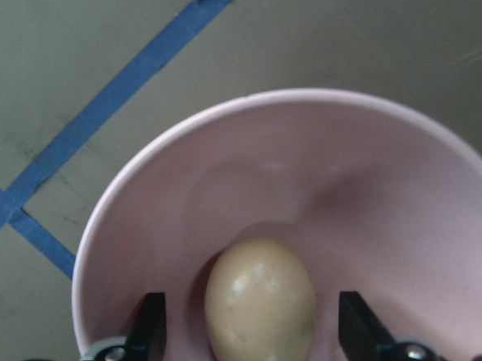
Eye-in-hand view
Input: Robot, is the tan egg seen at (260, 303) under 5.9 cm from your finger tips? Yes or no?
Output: yes
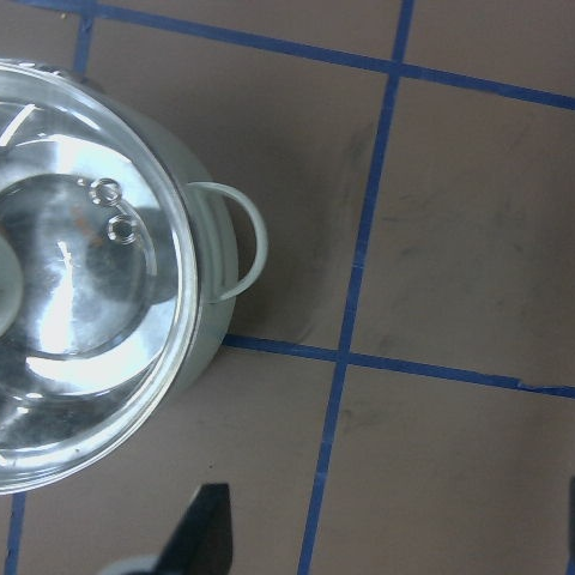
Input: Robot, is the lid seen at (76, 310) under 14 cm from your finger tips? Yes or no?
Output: no
